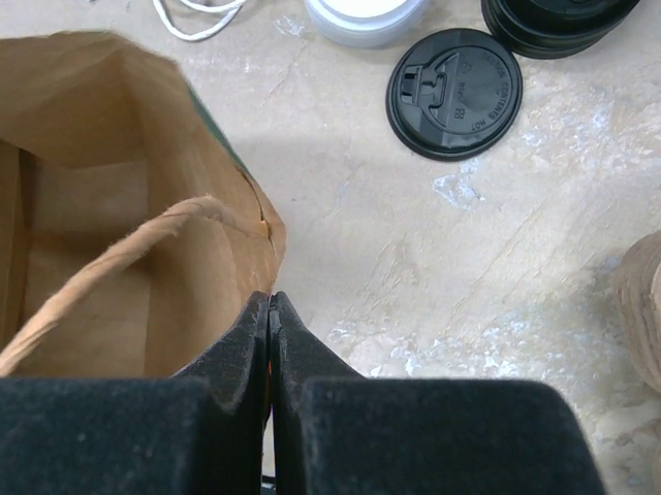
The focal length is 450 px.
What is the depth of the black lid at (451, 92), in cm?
30.4
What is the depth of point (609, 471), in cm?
30.8
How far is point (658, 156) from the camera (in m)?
0.290
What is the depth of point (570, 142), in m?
0.301
